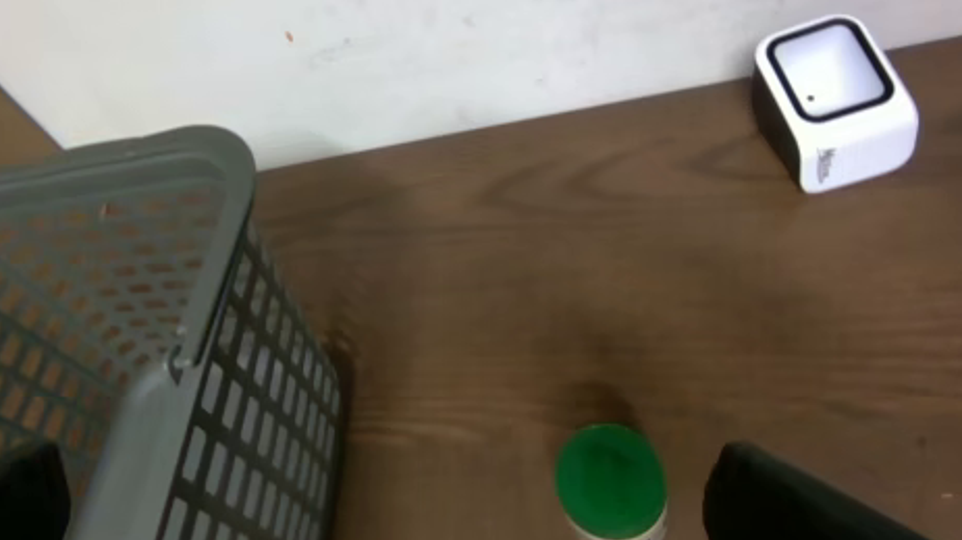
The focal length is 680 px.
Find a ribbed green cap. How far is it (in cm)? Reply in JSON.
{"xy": [609, 468], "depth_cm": 41.5}
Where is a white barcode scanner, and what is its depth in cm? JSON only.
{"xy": [836, 111], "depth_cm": 52.8}
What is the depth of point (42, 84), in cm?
76.0
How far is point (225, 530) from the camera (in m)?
0.361
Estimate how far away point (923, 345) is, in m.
0.468
